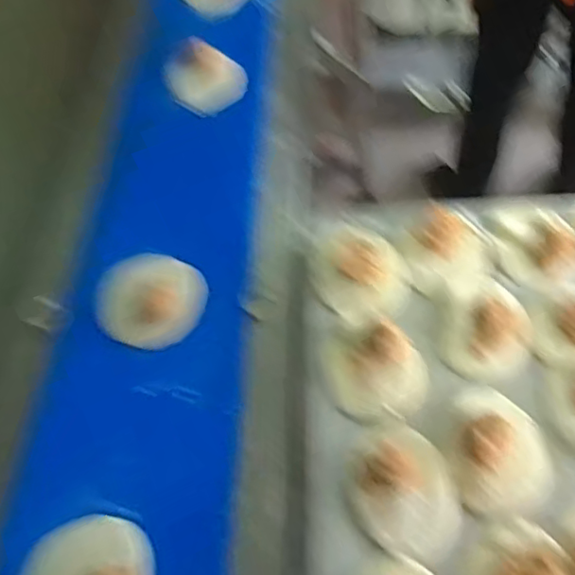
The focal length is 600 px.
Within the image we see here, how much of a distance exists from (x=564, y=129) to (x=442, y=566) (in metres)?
1.329

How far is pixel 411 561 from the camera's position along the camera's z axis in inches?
19.54

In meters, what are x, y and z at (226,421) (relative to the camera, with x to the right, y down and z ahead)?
(-0.057, 0.133, 0.643)

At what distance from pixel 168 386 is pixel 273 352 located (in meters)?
0.108

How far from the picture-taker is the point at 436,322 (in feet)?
1.957

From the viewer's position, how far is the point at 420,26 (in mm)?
2092

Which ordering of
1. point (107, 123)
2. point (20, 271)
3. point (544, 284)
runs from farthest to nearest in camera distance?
point (107, 123), point (20, 271), point (544, 284)

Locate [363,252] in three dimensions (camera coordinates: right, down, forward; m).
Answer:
(0.080, -0.036, 0.611)

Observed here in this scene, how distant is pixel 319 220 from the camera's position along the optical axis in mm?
728

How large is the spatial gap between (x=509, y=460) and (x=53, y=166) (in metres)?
0.697

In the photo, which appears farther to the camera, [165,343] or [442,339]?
[165,343]

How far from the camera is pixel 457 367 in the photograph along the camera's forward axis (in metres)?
0.575

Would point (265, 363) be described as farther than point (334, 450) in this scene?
Yes

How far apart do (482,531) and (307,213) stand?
396 millimetres

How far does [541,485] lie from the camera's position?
506mm

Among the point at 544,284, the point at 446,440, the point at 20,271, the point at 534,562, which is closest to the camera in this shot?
the point at 534,562

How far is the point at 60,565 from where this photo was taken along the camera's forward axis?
0.551 metres

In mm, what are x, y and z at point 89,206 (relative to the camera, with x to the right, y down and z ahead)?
(-273, -118, 900)

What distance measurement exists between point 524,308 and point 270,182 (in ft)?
1.117

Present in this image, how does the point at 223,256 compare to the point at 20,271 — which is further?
the point at 223,256

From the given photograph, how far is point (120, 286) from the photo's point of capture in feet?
2.200

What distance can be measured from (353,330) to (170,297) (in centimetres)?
20.7

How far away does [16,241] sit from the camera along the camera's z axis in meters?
0.820
